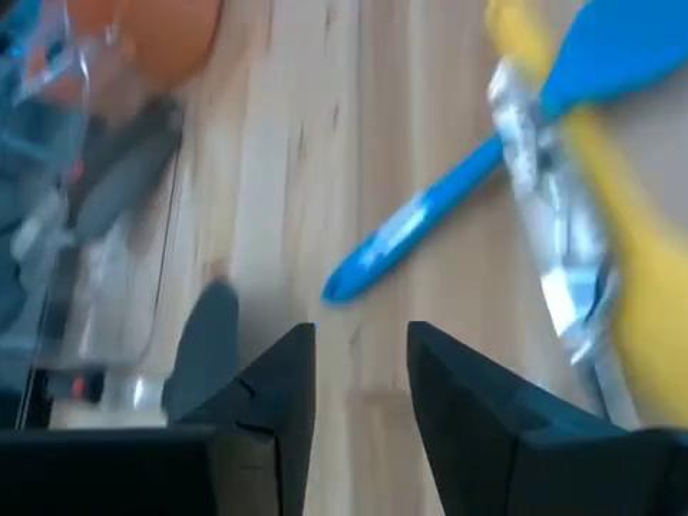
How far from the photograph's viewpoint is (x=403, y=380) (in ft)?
0.673

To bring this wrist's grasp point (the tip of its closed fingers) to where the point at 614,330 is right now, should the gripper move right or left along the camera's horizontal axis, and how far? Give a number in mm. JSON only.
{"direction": "right", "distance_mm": 85}

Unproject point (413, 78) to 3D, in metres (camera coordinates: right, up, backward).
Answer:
(0.036, 0.095, -0.246)

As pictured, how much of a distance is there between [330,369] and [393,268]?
0.192 feet

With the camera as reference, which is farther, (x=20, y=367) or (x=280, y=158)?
(x=20, y=367)

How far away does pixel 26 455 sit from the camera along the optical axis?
3.3 centimetres

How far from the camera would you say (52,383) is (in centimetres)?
35.9

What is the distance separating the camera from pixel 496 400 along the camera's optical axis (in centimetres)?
6.8

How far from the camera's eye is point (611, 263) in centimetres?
16.0

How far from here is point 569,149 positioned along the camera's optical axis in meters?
0.180

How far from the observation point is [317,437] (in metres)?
0.223

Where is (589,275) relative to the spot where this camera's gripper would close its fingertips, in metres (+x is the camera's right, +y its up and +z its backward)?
(0.077, 0.014, -0.049)

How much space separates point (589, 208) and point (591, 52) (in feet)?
0.194

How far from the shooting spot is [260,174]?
0.989ft

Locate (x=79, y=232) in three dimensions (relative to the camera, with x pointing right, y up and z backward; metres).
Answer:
(-0.213, 0.020, -0.363)

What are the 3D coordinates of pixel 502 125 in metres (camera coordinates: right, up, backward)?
(0.063, 0.053, -0.188)

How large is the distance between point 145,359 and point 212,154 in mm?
156

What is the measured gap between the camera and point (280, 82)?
314 mm

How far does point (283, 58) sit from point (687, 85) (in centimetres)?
23.5

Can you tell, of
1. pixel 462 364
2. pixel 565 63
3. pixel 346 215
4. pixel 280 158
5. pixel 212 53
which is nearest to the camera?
pixel 462 364

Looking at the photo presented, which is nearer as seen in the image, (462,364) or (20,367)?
(462,364)

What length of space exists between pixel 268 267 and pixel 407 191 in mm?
96

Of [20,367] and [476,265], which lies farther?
[20,367]

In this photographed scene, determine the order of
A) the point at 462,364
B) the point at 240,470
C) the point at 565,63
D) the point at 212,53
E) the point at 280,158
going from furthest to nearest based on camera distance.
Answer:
the point at 212,53 → the point at 280,158 → the point at 565,63 → the point at 462,364 → the point at 240,470

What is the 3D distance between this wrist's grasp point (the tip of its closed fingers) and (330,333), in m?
0.127

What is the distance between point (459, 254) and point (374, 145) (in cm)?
8.1

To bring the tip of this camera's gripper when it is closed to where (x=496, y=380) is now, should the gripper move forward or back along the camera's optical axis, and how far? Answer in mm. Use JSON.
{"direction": "back", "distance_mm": 35}
